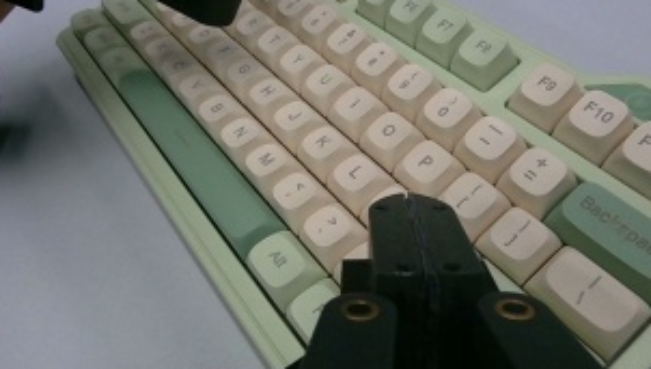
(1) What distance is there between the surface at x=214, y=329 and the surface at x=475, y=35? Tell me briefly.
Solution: About 0.141m apart.
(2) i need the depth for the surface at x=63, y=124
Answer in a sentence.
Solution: The surface at x=63, y=124 sits about 0.259m away.
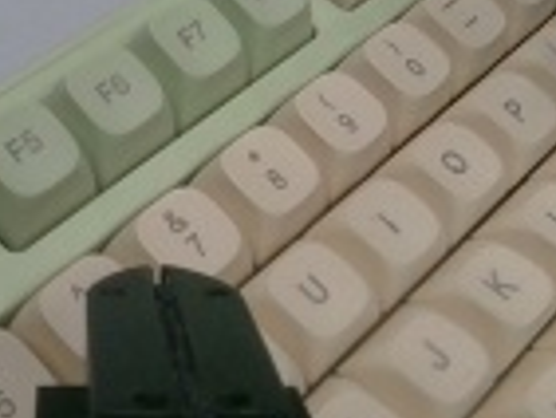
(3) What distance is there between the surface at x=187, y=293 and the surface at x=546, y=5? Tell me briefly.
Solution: About 0.124m apart.
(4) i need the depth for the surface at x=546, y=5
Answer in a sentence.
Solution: The surface at x=546, y=5 sits about 0.189m away.
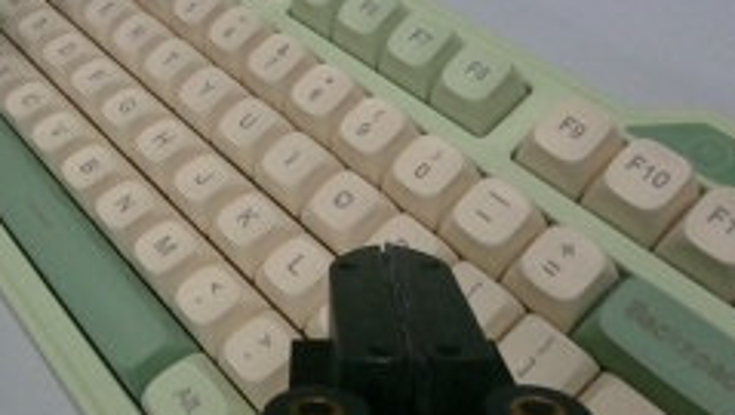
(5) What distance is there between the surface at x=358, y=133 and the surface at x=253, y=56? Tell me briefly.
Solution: About 0.043m apart.
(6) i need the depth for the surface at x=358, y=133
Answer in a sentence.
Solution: The surface at x=358, y=133 sits about 0.167m away.
